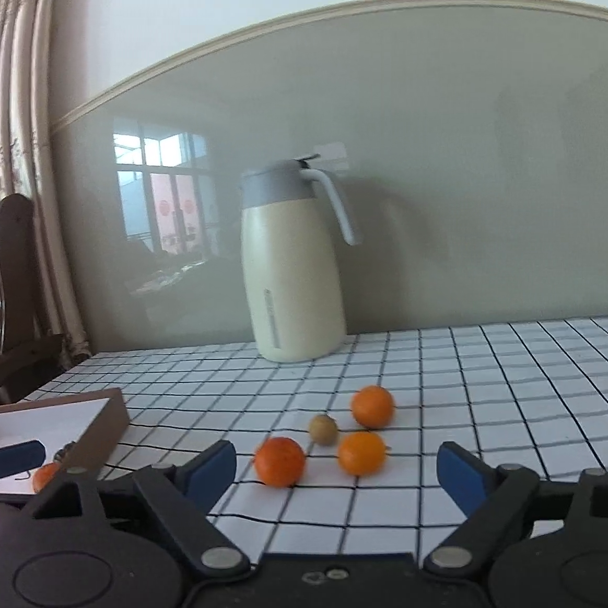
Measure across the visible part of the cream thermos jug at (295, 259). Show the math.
Physical size ≈ 12.9 cm
Endpoints: (242, 265), (335, 255)
Size in the image = √((335 - 242)² + (265 - 255)²) = 94 px
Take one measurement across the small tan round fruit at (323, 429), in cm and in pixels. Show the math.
Physical size ≈ 2.8 cm
Endpoints: (323, 413), (323, 446)
Size in the image = 446 - 413 = 33 px
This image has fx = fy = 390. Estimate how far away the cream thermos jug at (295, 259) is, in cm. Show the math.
Distance from the camera = focal length × physical size / size in the image = 390 × 12.9 / 94 = 53.5 cm
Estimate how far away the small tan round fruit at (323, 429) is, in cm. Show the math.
Distance from the camera = focal length × physical size / size in the image = 390 × 2.8 / 33 = 33.1 cm
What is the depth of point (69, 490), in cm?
7.2
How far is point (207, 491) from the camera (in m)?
0.107
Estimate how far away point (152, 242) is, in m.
0.664
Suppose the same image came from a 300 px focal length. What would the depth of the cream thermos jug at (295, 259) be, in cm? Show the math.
Distance from the camera = focal length × physical size / size in the image = 300 × 12.9 / 94 = 41.2 cm
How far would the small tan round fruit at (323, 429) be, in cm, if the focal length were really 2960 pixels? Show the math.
Distance from the camera = focal length × physical size / size in the image = 2960 × 2.8 / 33 = 251.2 cm
